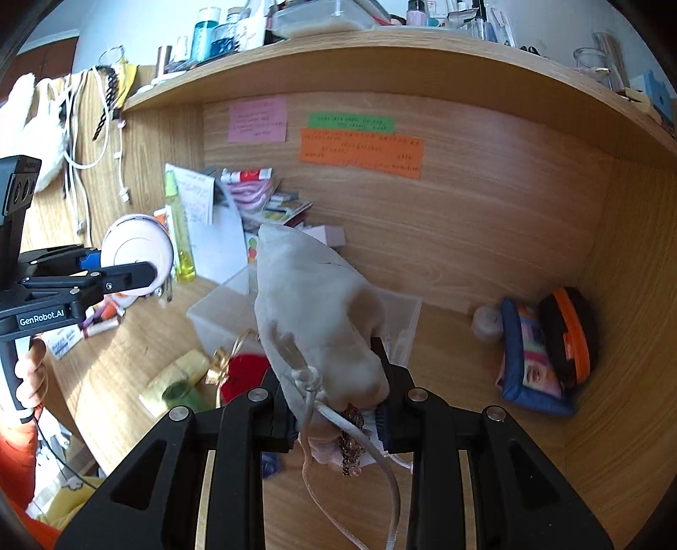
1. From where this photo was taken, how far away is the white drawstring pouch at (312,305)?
81 millimetres
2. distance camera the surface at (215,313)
330 millimetres
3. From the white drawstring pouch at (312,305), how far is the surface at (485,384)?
334 millimetres
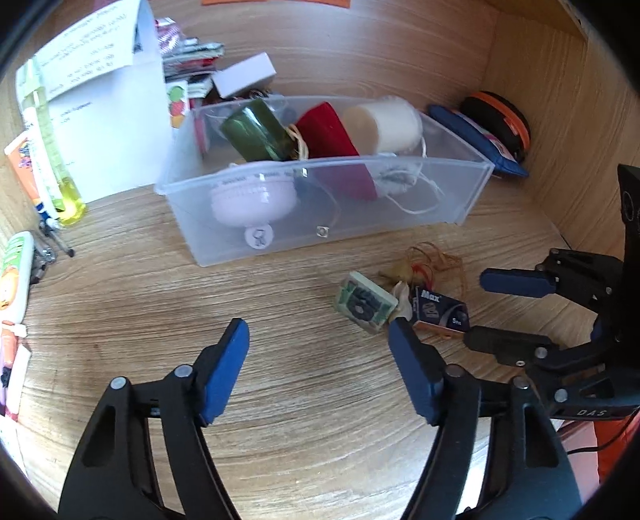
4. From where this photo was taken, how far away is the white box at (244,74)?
219 millimetres
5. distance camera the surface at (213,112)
207 millimetres
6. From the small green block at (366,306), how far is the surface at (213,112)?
238 millimetres
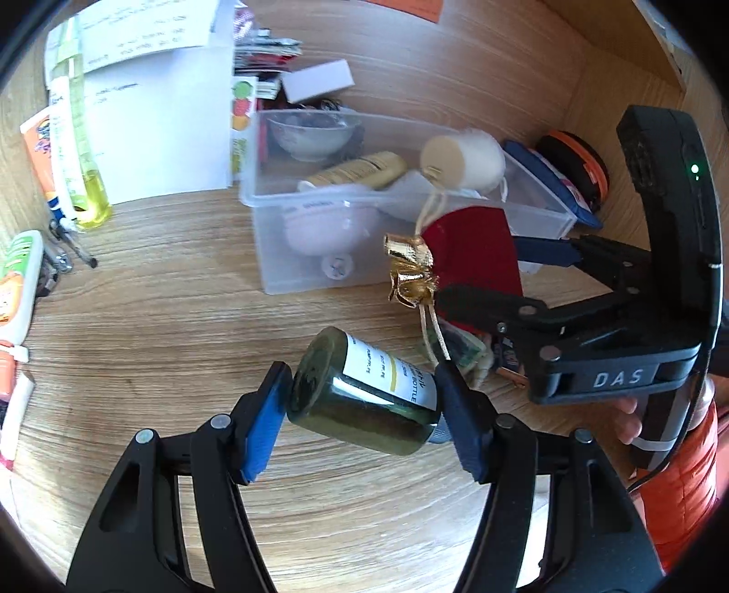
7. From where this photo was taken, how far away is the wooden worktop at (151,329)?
134 millimetres
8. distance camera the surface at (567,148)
324 millimetres
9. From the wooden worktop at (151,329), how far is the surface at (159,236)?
92 millimetres
